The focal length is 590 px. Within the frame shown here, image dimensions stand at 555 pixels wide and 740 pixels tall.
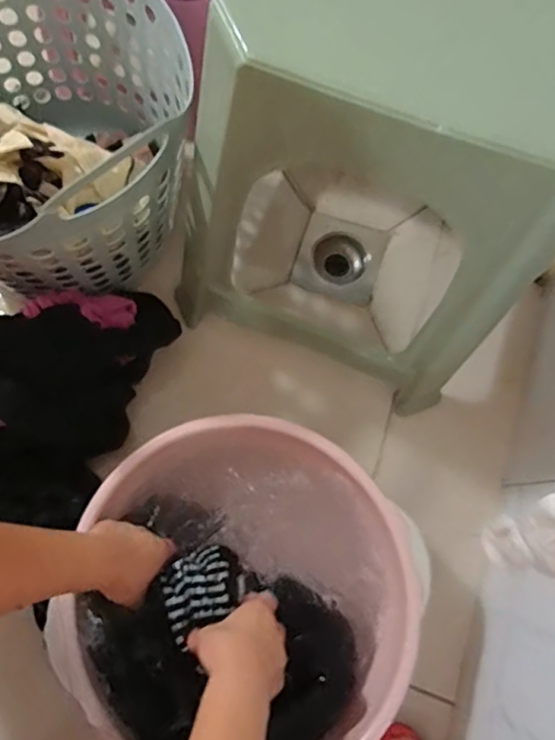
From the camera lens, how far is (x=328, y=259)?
3.003 ft

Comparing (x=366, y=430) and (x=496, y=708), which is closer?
(x=496, y=708)

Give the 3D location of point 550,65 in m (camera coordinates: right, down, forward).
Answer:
(0.261, -0.294, 0.574)

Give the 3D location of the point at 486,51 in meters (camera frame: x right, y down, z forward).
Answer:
(0.205, -0.315, 0.581)

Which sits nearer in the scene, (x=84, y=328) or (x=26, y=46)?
(x=84, y=328)

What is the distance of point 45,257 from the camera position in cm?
56.5

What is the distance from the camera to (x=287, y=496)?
2.228ft

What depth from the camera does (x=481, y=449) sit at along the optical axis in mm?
788

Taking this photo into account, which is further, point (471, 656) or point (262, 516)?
point (471, 656)

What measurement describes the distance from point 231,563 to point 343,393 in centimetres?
26.4

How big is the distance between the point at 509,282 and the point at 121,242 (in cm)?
39.2

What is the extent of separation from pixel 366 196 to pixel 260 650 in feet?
2.163

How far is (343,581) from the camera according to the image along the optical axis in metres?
0.671

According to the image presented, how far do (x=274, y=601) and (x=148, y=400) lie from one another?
0.329 m

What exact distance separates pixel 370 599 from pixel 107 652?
0.289 m

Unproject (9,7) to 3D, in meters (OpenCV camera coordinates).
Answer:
(-0.341, -0.461, 0.686)

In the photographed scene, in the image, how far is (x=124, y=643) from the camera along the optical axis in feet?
1.963

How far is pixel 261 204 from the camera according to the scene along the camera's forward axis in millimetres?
870

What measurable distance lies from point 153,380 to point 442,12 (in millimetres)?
559

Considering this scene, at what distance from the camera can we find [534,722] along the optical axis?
0.592m

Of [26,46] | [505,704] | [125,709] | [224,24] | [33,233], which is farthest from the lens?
[26,46]

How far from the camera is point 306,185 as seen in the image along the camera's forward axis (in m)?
0.881

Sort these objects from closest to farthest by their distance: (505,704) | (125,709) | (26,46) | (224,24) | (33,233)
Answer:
(224,24)
(33,233)
(125,709)
(505,704)
(26,46)
